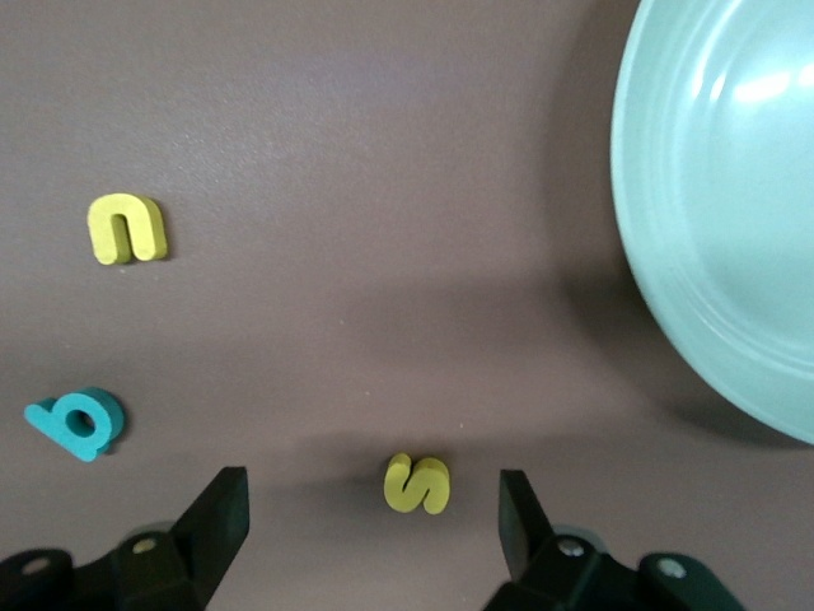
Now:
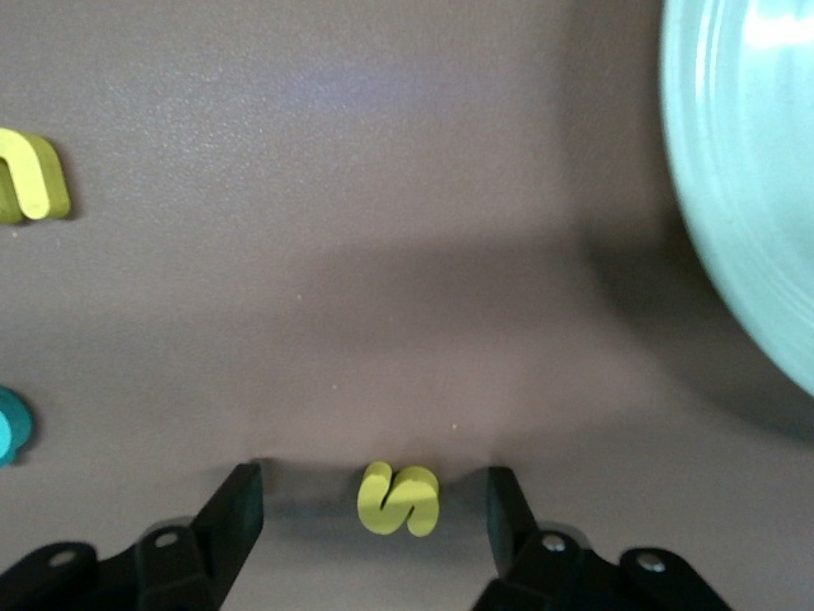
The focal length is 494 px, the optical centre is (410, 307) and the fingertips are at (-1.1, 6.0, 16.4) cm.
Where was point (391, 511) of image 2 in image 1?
[410, 493]
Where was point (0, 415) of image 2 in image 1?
[105, 413]
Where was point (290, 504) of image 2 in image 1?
[329, 487]
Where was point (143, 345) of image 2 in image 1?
[216, 358]
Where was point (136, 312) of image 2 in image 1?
[213, 332]
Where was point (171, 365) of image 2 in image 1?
[238, 375]
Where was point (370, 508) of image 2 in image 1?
[394, 490]
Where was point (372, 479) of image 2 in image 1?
[396, 467]
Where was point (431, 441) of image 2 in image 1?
[443, 437]
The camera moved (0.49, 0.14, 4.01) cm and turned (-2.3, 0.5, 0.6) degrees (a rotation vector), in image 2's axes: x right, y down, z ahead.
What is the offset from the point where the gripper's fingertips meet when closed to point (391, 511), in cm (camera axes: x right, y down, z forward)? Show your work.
Same point in image 1: (410, 493)
Lens distortion: small
Without the rotation = (410, 493) rotated by (2.3, -0.5, -0.6) degrees = (408, 471)
Disparity in y = 471 − 511 = -40 px
Pixels from centre = 471 − 307 = 164 px
Depth = (focal length × move down − pixels from centre × move ahead) / disparity = (494 × 0.14 − 164 × 4.01) / (-40) = (69.16 − 657.64) / (-40) = -588.48 / (-40) = 14.7 cm
Right of the camera = (x − centre x) × depth / focal length = (391 − 410) × 14.7 / 494 = -0.6 cm
Down from the camera = (y − centre y) × depth / focal length = (511 − 307) × 14.7 / 494 = 6.1 cm
Offset = (right, down, depth) − fingertips = (-0.6, 6.1, 14.7) − (-1.1, 6.0, 16.4) = (0.5, 0.1, -1.7) cm
If I closed now, would that point be between the fingertips? yes
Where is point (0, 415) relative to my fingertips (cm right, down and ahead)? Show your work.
Same point in image 1: (105, 413)
Lens distortion: small
Without the rotation = (105, 413) rotated by (2.3, -0.5, -0.6) degrees = (102, 396)
Disparity in x = 102 − 0 = 102 px
Pixels from centre = 102 − 410 = -308 px
Depth = (focal length × move right − pixels from centre × move ahead) / disparity = (494 × 0.49 − (-308) × 4.01) / 102 = (242.06 − (-1235.08)) / 102 = 1477.14 / 102 = 14.5 cm
Right of the camera ≈ -12.2 cm
Down from the camera ≈ 3.2 cm
Offset = (right, down, depth) − fingertips = (-12.2, 3.2, 14.5) − (-1.1, 6.0, 16.4) = (-11.1, -2.8, -1.9) cm
If I closed now, would that point be between the fingertips? no
